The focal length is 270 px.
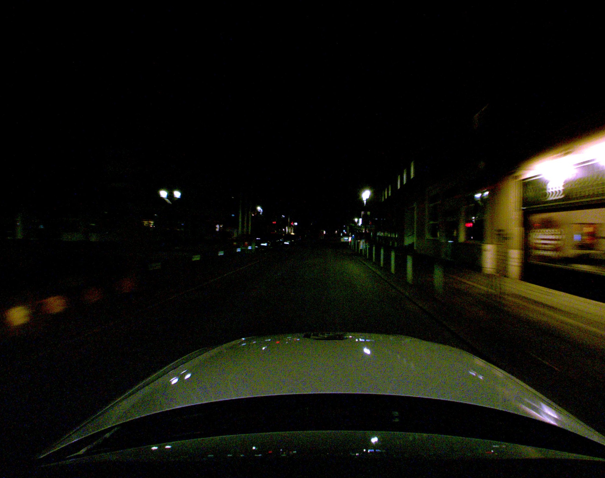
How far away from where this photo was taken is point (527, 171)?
7472mm

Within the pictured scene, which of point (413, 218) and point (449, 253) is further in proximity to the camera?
point (413, 218)

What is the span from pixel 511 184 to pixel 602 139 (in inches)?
115

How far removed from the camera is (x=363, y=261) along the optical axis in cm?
1411

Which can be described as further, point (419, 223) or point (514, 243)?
point (419, 223)

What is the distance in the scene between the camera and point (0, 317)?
15.6 ft

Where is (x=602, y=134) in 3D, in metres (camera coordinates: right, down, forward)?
(6.50, -2.21, 5.21)

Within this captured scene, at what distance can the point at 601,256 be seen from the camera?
5339 millimetres

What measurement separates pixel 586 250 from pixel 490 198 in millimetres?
3164

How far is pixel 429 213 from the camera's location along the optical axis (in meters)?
16.9

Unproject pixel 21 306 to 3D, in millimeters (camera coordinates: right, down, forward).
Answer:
(-4816, 1139, 5051)

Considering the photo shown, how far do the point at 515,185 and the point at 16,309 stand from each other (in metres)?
12.3

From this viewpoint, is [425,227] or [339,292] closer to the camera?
[339,292]

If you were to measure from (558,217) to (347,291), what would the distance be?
22.2 feet

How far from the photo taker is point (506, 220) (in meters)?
8.56

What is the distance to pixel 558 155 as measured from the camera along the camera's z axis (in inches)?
249

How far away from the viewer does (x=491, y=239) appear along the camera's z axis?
30.9 ft

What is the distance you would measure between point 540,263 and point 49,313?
442 inches

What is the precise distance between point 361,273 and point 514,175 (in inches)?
235

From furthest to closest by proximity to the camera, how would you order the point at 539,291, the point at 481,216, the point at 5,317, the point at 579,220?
the point at 481,216 → the point at 579,220 → the point at 539,291 → the point at 5,317

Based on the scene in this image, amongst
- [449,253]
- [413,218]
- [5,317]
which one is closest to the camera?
[5,317]

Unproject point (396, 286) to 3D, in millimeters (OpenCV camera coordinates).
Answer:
(2700, 1305, 7373)

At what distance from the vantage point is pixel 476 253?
9.99m
